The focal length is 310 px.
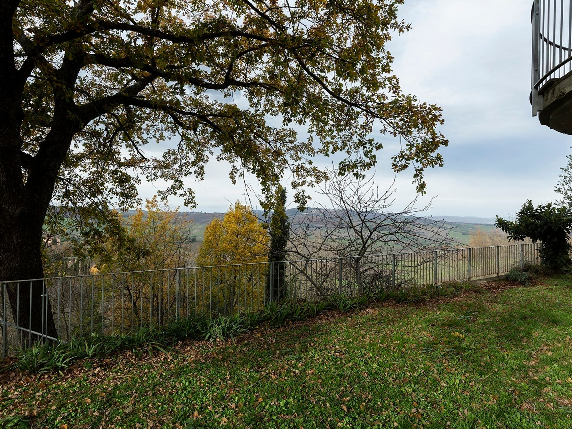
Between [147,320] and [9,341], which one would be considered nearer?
[9,341]

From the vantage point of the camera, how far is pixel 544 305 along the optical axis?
8311 millimetres

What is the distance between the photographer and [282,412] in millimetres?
3612

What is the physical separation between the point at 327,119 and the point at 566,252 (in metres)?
13.0

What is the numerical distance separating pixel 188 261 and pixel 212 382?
73.4 feet

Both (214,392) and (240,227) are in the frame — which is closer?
(214,392)

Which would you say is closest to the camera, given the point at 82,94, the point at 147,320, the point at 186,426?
the point at 186,426

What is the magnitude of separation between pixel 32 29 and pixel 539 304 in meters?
12.9

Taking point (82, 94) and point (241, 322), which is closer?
point (241, 322)

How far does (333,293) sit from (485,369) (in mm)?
4355

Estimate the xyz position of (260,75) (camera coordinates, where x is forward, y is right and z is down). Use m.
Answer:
(9.15, -0.76, -4.16)

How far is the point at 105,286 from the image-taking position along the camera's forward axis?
19.3 metres

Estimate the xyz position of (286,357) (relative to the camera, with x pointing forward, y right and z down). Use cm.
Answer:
(510, 0, 238)

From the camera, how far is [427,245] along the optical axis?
10.7 metres

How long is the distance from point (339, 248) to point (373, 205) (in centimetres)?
183

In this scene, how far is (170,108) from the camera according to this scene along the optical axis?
340 inches

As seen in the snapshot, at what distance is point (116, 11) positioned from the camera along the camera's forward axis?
19.0ft

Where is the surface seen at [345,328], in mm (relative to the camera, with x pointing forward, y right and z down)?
(6498, 1256, 2414)

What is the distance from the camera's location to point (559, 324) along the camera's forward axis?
672 centimetres

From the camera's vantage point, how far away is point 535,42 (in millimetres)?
4785

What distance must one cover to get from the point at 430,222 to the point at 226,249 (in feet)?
50.5

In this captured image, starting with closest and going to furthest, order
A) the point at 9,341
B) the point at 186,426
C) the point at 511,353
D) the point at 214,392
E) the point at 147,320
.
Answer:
the point at 186,426, the point at 214,392, the point at 511,353, the point at 9,341, the point at 147,320

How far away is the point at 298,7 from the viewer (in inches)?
267
